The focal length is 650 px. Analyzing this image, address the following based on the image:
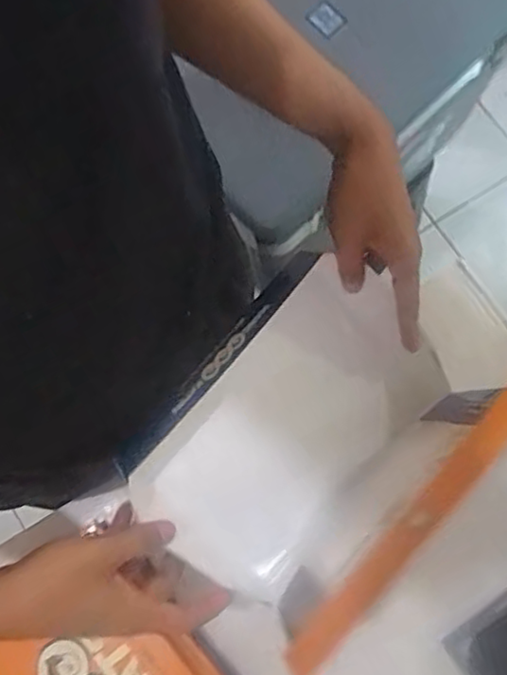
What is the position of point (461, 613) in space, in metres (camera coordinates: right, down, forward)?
(0.196, 0.260, 0.601)

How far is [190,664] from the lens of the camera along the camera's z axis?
533 mm

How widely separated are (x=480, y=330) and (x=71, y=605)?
0.494 m

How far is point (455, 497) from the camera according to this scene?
1.151 feet

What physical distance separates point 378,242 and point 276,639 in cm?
40.4

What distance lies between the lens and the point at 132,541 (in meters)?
0.450

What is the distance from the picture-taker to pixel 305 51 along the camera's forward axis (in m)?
0.468

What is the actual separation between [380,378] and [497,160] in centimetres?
139.7

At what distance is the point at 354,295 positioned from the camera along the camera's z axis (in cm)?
54.0

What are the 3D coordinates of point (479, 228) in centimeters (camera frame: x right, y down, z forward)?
(59.2, -28.6, 171.4)

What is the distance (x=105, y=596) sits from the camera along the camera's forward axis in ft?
1.389

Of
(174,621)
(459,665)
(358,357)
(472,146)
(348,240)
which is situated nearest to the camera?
(174,621)

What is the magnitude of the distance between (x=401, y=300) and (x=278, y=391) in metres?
0.122

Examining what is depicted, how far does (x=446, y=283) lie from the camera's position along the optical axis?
2.331ft

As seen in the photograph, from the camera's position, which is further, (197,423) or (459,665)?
(459,665)

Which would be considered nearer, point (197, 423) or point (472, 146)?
point (197, 423)

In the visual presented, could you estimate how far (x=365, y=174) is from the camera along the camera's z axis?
47.1cm

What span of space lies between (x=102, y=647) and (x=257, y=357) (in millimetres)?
273

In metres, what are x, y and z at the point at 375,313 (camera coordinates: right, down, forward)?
(0.101, -0.020, 0.538)

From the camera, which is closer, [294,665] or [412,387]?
[294,665]

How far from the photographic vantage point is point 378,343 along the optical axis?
1.763 ft

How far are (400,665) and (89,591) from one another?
347 millimetres

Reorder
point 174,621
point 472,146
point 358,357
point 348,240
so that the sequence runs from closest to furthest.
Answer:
point 174,621
point 348,240
point 358,357
point 472,146
